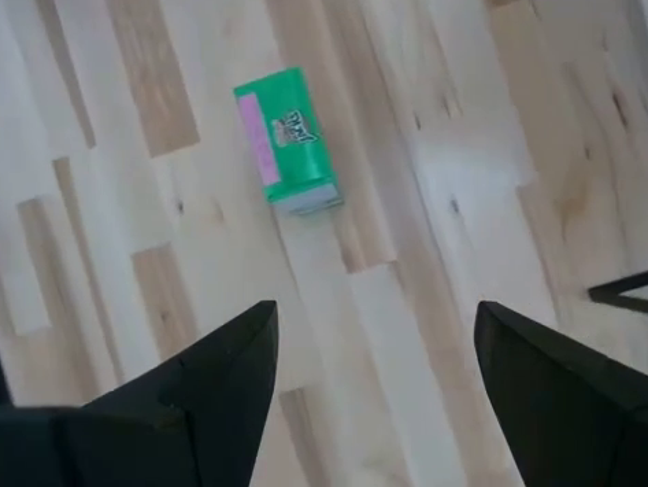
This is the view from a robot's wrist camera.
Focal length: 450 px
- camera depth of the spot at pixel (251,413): 3.2 inches.
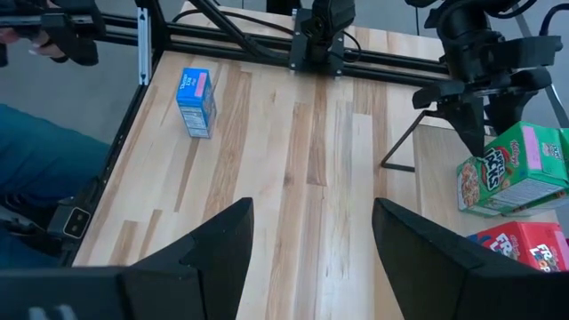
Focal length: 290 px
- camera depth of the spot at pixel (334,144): 23.6 inches.
